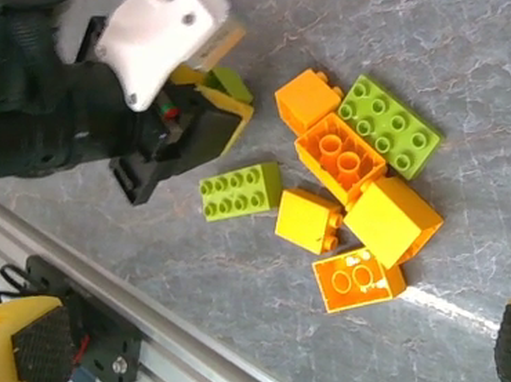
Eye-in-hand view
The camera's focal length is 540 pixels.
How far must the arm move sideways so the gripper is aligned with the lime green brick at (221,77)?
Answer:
Left by 4.2cm
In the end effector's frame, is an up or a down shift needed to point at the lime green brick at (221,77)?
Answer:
Down
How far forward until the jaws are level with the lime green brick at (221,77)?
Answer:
28.8cm
